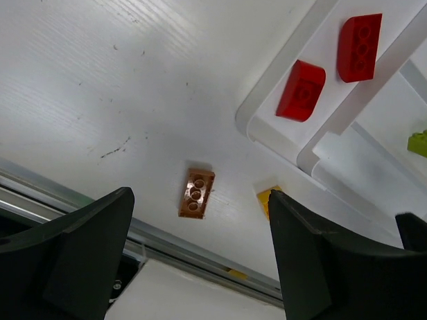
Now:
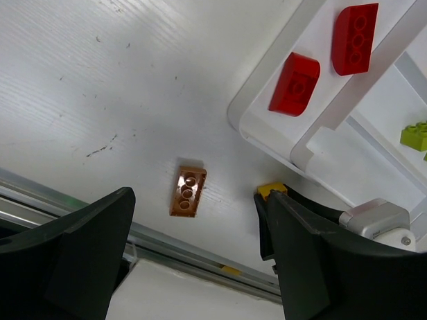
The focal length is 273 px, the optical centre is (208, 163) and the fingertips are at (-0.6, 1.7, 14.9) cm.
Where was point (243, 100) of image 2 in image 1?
[251, 105]
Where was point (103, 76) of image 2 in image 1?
[119, 82]
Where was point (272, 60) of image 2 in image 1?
[279, 67]
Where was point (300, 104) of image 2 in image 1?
[306, 109]
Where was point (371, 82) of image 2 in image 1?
[376, 88]
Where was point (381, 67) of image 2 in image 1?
[386, 74]
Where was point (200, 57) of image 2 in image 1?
[210, 64]
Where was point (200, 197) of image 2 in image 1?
[209, 199]
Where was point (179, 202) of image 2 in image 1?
[187, 204]
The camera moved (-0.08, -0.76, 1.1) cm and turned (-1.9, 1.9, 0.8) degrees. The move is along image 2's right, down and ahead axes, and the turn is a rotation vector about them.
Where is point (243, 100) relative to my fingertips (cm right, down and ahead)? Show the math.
Match in image 1: (251, 105)
Lens distortion: small
Without the rotation = (251, 105) rotated by (1.9, -1.9, -0.8) degrees = (241, 95)
Shift in y = 95 - 100 = -5 px, too small to triangulate
Estimated depth ≈ 27.8 cm
Right of the camera = (x - centre x) * depth / focal length = (243 - 208) * 27.8 / 273 = 3.6 cm
Down from the camera = (y - centre y) * depth / focal length = (100 - 163) * 27.8 / 273 = -6.4 cm
From the fingertips = (right, down, depth) - fingertips = (3.6, -6.4, 27.8) - (-0.6, 1.7, 14.9) = (4.2, -8.1, 12.9) cm
Between the fingers? no
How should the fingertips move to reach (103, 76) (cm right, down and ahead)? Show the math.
Match in image 1: (119, 82)
Lens distortion: small
Without the rotation = (119, 82) rotated by (1.9, -1.9, -0.8) degrees = (107, 72)
Shift in x = 107 - 103 = 4 px, too small to triangulate
Estimated depth ≈ 25.3 cm
Right of the camera ≈ -9.8 cm
Down from the camera ≈ -8.2 cm
From the fingertips = (right, down, depth) - fingertips = (-9.8, -8.2, 25.3) - (-0.6, 1.7, 14.9) = (-9.2, -9.9, 10.4) cm
Between the fingers? no
